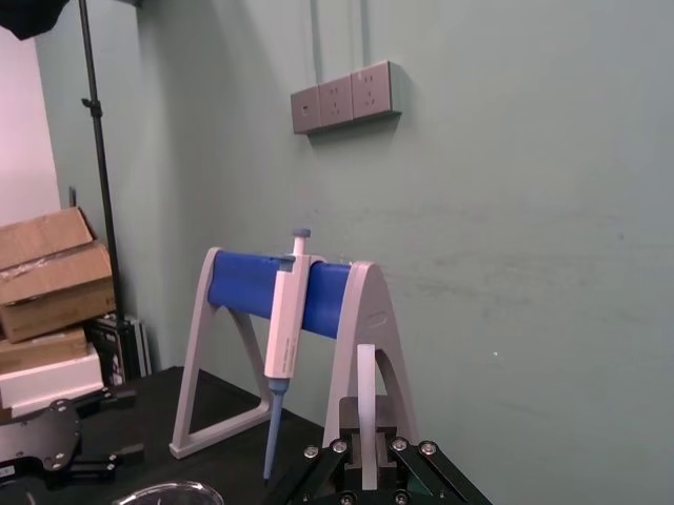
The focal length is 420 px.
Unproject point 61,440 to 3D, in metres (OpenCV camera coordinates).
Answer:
(-0.258, 0.167, 0.379)

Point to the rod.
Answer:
[365, 400]

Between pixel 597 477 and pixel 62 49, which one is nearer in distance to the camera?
pixel 597 477

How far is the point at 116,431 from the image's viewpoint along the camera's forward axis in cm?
61.8

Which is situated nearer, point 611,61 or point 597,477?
point 611,61

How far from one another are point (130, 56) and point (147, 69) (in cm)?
15.1

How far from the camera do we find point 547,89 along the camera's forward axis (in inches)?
23.32

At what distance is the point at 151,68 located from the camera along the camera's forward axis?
54.22 inches

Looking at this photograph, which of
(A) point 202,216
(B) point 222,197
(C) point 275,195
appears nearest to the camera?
(C) point 275,195

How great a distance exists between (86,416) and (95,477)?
0.083 m

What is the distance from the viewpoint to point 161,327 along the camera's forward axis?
1596 millimetres

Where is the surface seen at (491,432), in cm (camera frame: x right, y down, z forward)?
(26.4, 30.6, 72.4)

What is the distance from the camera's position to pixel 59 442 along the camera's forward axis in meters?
0.376

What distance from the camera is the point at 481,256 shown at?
2.272ft

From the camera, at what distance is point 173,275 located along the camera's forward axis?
4.825 feet

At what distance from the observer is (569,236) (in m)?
0.599

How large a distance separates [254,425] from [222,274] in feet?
0.810

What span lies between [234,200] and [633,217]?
3.014 ft
